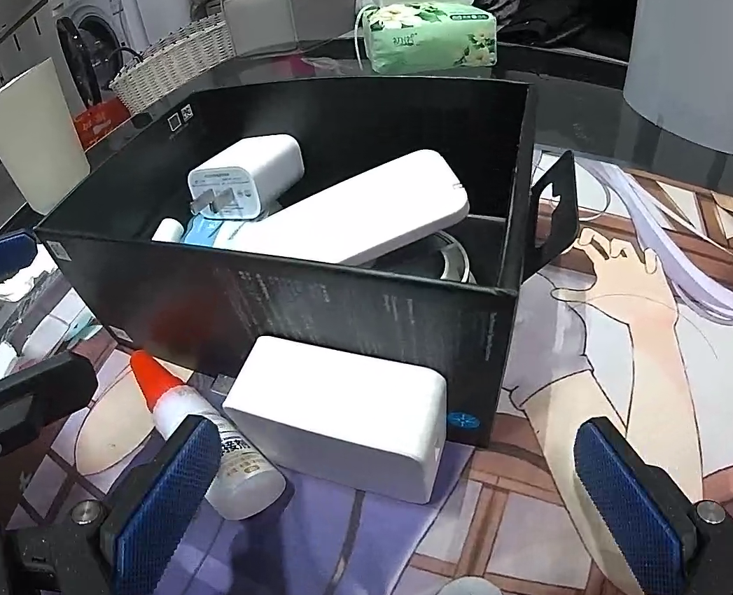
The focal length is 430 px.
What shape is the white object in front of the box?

It is a rectangular block with rounded edges.

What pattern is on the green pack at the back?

White flowers and leaves

Estimate the distance between the camera and the white charger block at (x=339, y=423). No need to be exact.

10 cm.

Could you estimate how far the orange cap at (x=154, y=380) is from the camera? No need to be exact.

15 cm.

I'm wondering how far the surface at (x=177, y=151) is from the orange cap at (x=154, y=380). No need to be exact.

12 cm.

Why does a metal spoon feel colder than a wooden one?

Metal conducts heat away from your hand faster than wood does.

The white plug charger at (x=244, y=174) and the white power bank at (x=365, y=216): which one is nearer to the camera?

The white power bank.

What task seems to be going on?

Sorting small items into a box

